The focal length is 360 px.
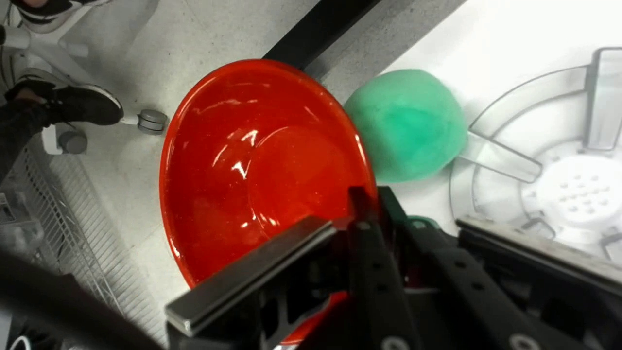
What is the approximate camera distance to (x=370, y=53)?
718mm

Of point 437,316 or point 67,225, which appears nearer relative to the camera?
point 437,316

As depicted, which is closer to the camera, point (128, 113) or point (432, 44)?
point (432, 44)

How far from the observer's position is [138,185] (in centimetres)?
105.4

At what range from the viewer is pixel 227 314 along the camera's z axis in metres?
0.09

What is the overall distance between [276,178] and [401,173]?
0.07 meters

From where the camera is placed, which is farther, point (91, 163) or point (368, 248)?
point (91, 163)

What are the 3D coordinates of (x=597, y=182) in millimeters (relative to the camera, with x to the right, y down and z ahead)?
(160, 3, 200)

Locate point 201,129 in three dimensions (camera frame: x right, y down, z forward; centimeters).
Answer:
(-6.6, -2.8, 21.5)

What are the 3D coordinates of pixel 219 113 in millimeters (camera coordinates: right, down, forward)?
(-54, -37, 211)

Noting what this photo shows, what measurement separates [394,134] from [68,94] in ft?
3.34

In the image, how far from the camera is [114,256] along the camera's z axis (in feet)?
3.71

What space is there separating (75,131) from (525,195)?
126.5cm

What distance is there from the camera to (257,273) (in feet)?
0.32

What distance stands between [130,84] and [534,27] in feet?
3.51

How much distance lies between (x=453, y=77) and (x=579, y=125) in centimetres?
7.7

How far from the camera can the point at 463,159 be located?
0.23m

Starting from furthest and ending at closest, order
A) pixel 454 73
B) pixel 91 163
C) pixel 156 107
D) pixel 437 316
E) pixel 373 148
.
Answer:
1. pixel 91 163
2. pixel 156 107
3. pixel 454 73
4. pixel 373 148
5. pixel 437 316

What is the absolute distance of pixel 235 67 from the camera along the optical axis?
184 mm

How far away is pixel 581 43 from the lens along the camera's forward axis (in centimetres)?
20.7

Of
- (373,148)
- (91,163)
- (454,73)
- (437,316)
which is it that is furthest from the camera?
(91,163)

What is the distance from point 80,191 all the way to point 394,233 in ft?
4.32

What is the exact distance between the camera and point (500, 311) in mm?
75
